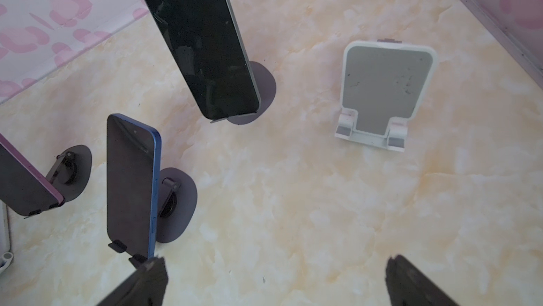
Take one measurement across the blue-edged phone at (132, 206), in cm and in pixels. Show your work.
True size ≈ 14.7 cm
Edge pixels: (132, 256), (134, 120)
Apparent size = √((134 − 132)² + (256 − 120)²) = 136 px
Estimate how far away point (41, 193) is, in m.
0.30
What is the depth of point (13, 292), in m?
0.33
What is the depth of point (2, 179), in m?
0.29
